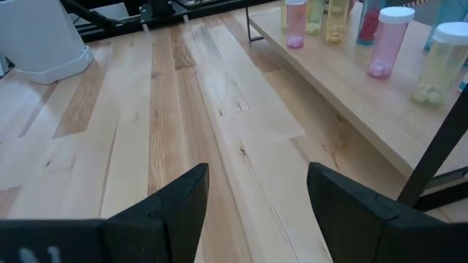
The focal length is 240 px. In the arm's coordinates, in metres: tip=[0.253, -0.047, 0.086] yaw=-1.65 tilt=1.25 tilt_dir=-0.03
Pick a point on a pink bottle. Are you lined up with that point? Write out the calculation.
Pink bottle: pixel (291, 12)
Spot straight below the gripper: (272, 262)
Error right in the picture ≈ 0.057 m
Error up in the picture ≈ 0.249 m
Picture right, in the arm's axes = (cos(yaw), sin(yaw)) = (cos(-1.65), sin(-1.65)) = (-0.079, -0.997)
Picture up, in the arm's axes = (-sin(yaw), cos(yaw)) = (0.997, -0.079)
Move = error right · picture right + error up · picture up = 0.057 · (-0.079, -0.997) + 0.249 · (0.997, -0.079) = (0.244, -0.077) m
New position = tip + move = (0.253, -0.047) + (0.244, -0.077) = (0.497, -0.124) m
Length of the move = √(0.244² + (-0.077)²) = 0.256 m
Lined up (within 0.02 m)? 0.256 ≥ 0.02, so no
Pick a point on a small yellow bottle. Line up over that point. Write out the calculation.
Small yellow bottle: pixel (340, 18)
Spot straight below the gripper: (272, 262)
Error right in the picture ≈ 0.118 m
Error up in the picture ≈ 0.245 m
Picture right, in the arm's axes = (cos(yaw), sin(yaw)) = (cos(-1.65), sin(-1.65)) = (-0.079, -0.997)
Picture up, in the arm's axes = (-sin(yaw), cos(yaw)) = (0.997, -0.079)
Move = error right · picture right + error up · picture up = 0.118 · (-0.079, -0.997) + 0.245 · (0.997, -0.079) = (0.235, -0.137) m
New position = tip + move = (0.253, -0.047) + (0.235, -0.137) = (0.488, -0.184) m
Length of the move = √(0.235² + (-0.137)²) = 0.272 m
Lined up before the move (within 0.02 m)? 0.272 ≥ 0.02, so no
